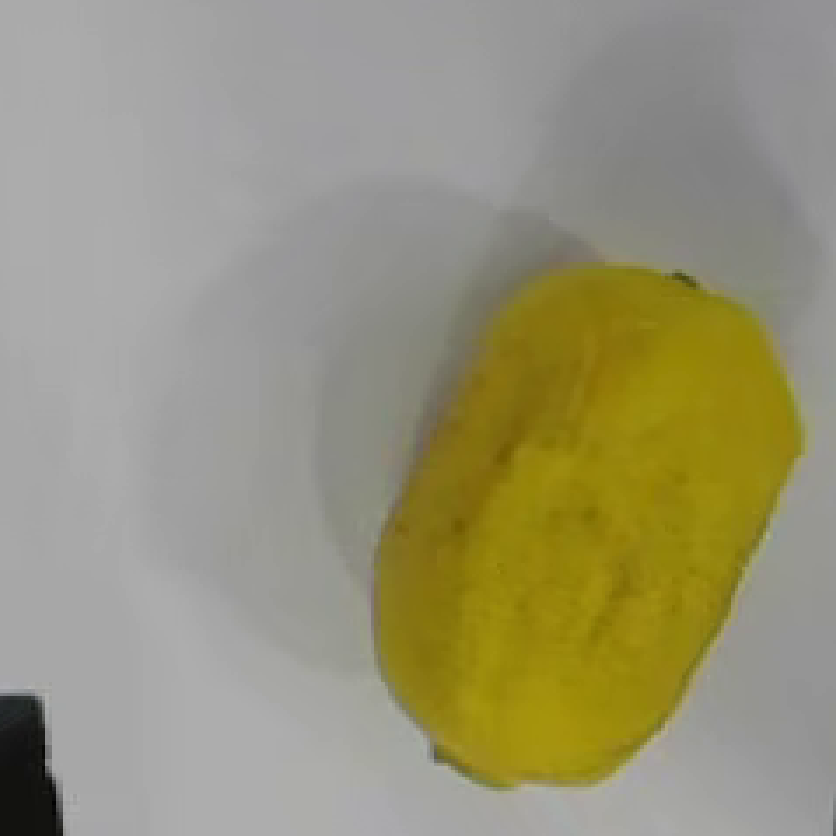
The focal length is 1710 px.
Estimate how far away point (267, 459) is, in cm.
25.1
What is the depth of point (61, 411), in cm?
24.9
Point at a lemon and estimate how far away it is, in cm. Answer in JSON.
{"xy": [585, 526], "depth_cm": 21.3}
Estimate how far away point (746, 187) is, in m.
0.247
